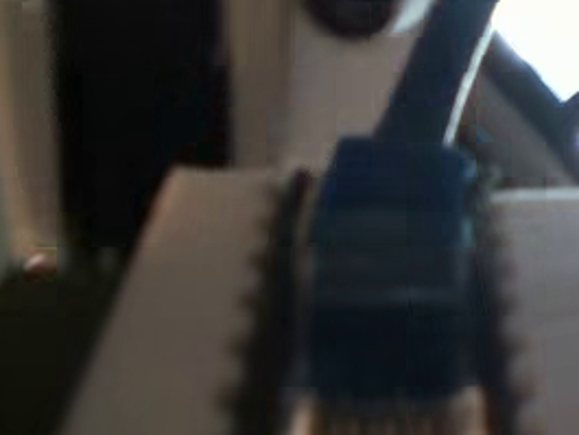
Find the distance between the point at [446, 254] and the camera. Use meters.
About 0.107 m.

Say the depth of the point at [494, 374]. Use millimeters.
About 94 mm.

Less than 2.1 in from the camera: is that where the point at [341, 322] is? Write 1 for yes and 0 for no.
0

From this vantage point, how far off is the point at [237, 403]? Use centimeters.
About 8.6 cm.

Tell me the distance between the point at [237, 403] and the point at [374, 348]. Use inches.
About 0.8 in.

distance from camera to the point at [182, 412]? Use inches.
About 3.3 in.

